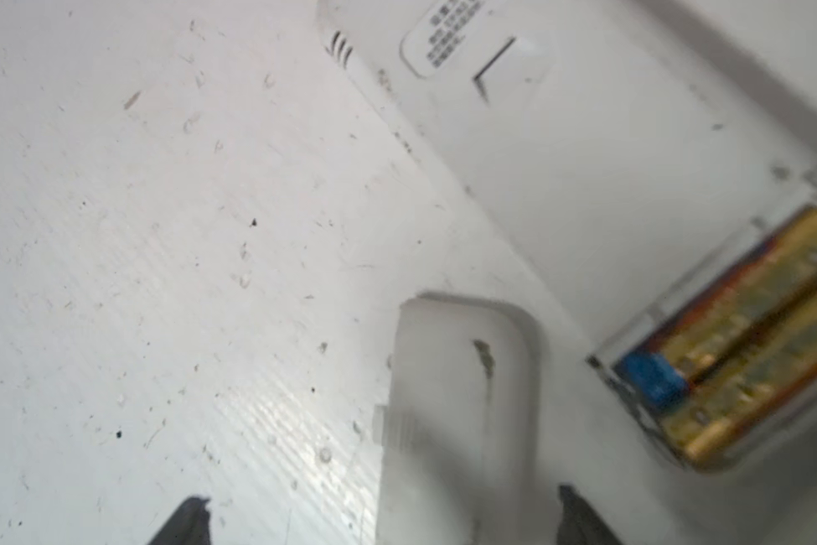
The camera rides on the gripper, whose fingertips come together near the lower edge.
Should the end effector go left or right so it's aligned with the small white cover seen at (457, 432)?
Right

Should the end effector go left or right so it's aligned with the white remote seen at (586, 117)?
Right

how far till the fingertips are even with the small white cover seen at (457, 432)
~2.5cm

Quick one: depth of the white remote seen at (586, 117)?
~11.1cm

